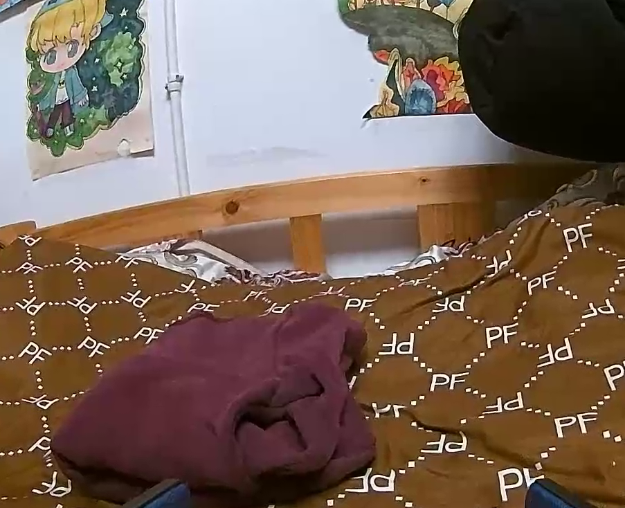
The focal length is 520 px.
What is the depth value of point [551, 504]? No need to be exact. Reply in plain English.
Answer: 100 mm or so.
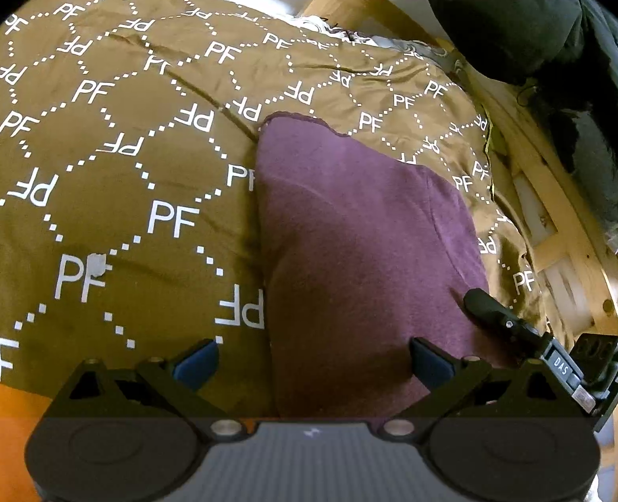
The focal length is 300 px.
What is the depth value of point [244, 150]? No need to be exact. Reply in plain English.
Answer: 228 mm or so.
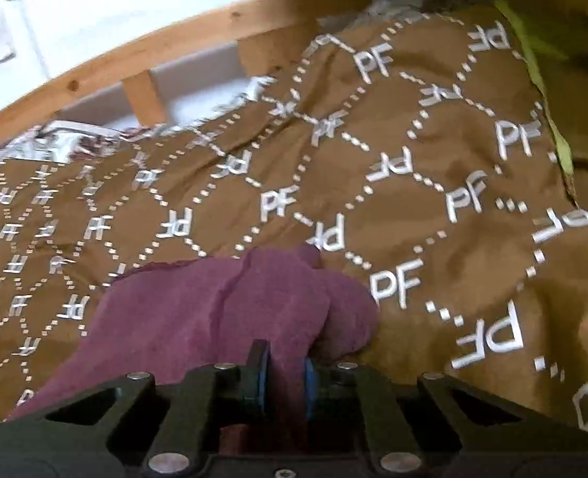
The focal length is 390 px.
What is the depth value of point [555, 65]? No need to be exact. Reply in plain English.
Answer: 223 mm or so.
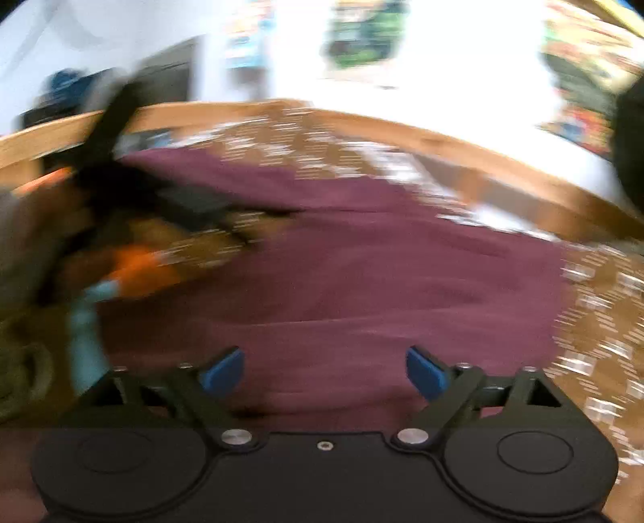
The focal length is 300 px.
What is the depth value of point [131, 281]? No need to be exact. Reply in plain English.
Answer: 298 mm or so.
